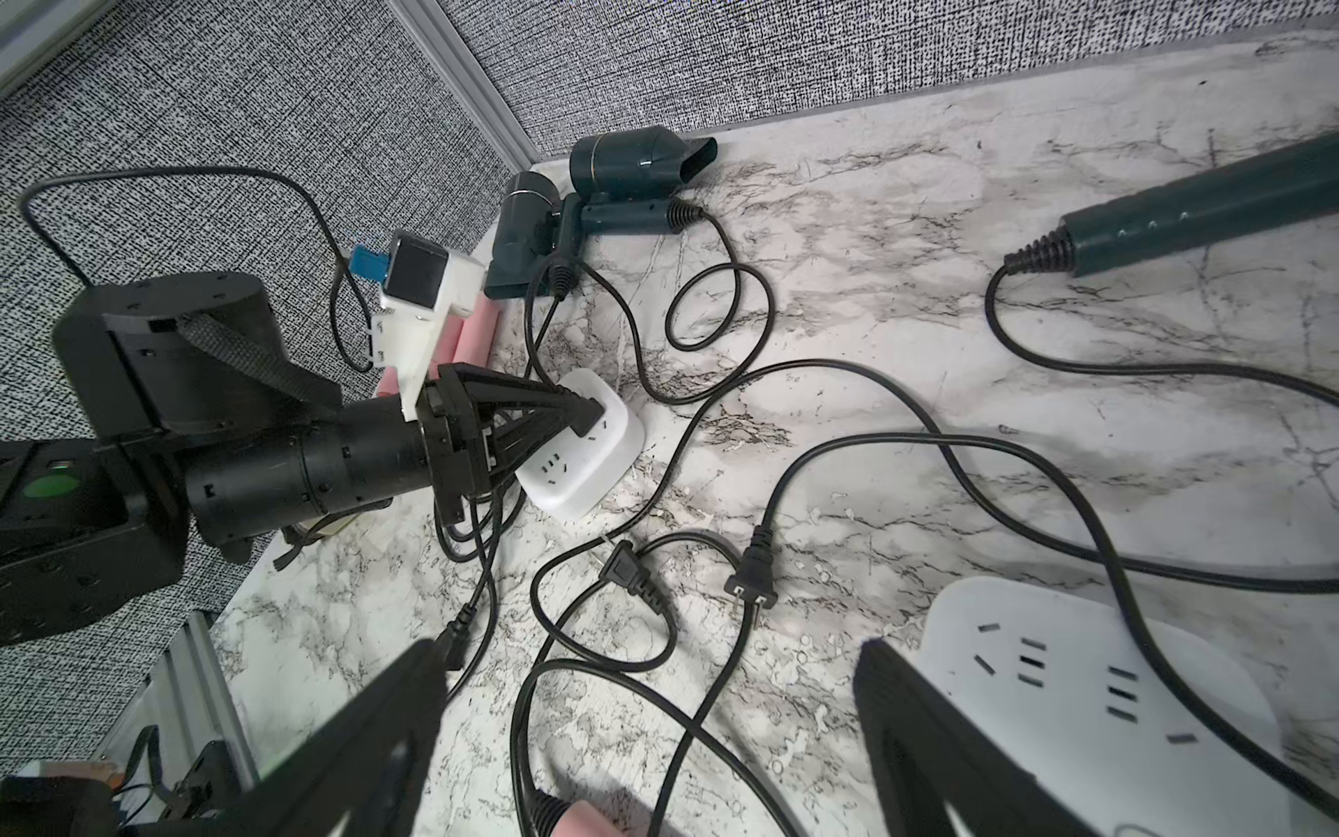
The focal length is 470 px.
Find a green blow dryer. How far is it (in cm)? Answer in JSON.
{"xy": [1141, 219], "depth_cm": 24.2}
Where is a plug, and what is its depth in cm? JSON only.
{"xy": [750, 579], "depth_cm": 25.6}
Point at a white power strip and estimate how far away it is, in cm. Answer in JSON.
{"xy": [574, 469], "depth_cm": 32.7}
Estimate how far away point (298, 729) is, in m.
0.40
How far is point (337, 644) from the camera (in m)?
0.42
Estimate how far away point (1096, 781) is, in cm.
16.0
